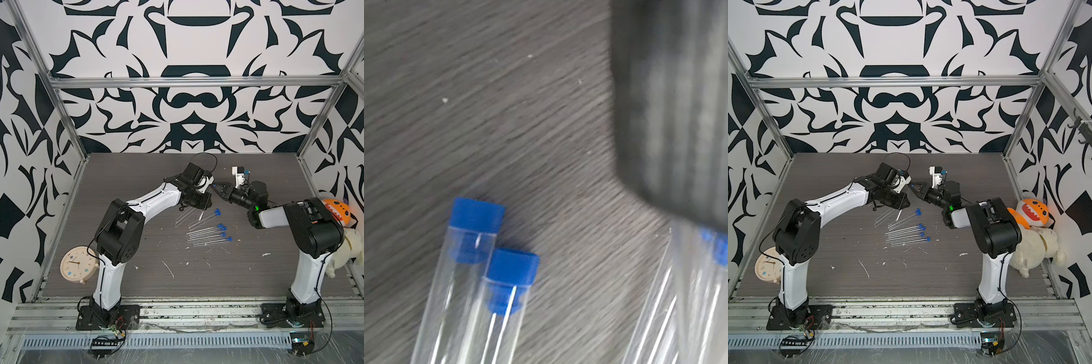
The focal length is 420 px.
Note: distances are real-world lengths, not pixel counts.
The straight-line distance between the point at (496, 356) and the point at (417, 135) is eight centimetres.
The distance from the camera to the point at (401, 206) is eighteen centimetres.
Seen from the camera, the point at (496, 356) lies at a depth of seventeen centimetres.
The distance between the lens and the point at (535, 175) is eighteen centimetres.
